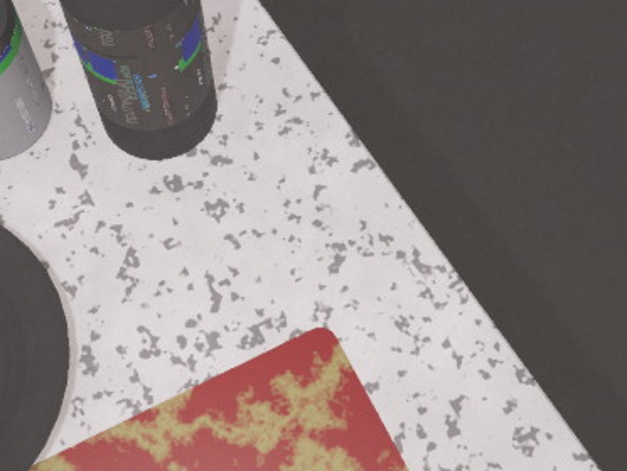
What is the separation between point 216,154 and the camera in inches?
29.72

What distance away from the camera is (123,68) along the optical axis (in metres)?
0.650

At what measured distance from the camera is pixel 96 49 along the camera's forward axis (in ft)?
2.095

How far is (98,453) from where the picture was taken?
681 millimetres

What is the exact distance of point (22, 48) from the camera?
2.258 ft

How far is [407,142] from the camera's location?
179.4cm

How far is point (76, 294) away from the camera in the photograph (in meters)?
0.719

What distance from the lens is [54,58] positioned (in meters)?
0.784
